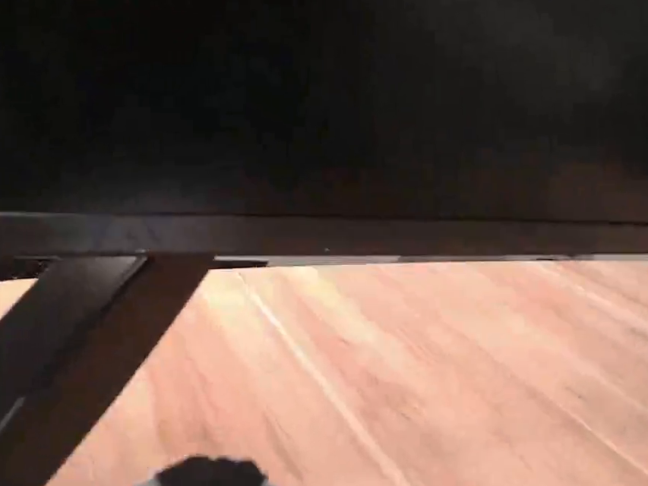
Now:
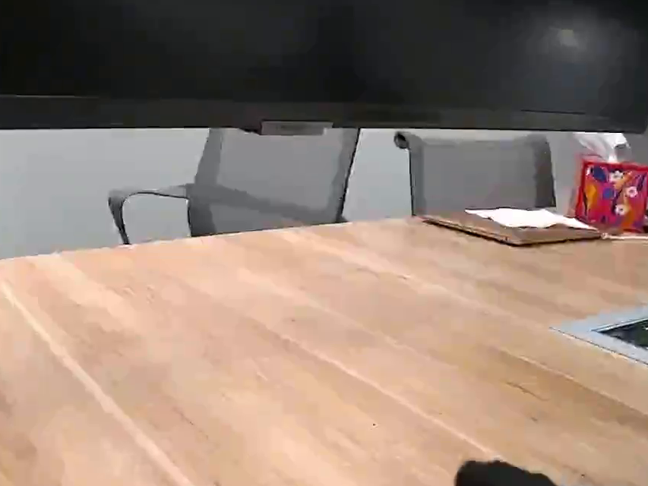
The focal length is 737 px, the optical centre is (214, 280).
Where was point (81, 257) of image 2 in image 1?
[336, 276]
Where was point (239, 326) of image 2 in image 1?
[520, 394]
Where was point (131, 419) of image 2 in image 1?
out of view
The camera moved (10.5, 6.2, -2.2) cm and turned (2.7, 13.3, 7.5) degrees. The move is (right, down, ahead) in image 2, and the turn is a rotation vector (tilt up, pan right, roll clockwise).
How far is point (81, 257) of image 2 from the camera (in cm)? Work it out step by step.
Same point in image 1: (336, 276)
Lens distortion: small
Corrected for the turn = (336, 276) rotated by (-2.7, -13.3, -7.5) degrees = (165, 306)
Disparity in x = 165 - 81 = 84 px
Pixels from centre = 165 - 214 = -49 px
Depth = (focal length · move right - pixels from centre · move ahead) / disparity = (737 · 10.5 - (-49) · (-2.2)) / 84 = (7738.5 - 107.8) / 84 = 7630.7 / 84 = 90.8 cm
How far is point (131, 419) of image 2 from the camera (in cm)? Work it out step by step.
Same point in image 1: out of view, so can't triangulate
Estimated depth ≈ 50.8 cm
